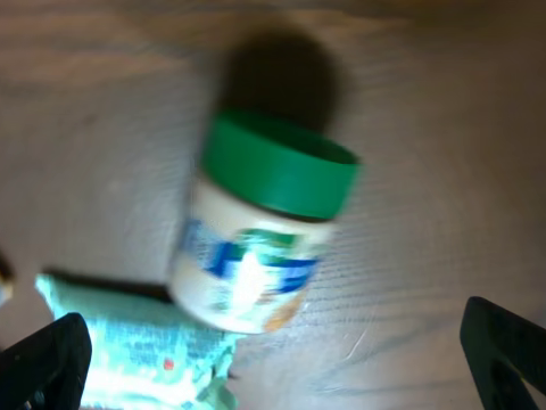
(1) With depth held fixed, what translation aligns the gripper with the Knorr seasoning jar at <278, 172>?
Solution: 4 millimetres right and 28 millimetres up, roughly.
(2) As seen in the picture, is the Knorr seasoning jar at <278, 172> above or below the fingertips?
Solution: In the picture, the Knorr seasoning jar at <278, 172> is above the fingertips.
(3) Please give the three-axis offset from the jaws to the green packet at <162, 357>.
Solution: 57 millimetres left, 89 millimetres down and 76 millimetres forward to reach the green packet at <162, 357>.
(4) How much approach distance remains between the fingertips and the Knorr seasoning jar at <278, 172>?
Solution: Still 48 millimetres.
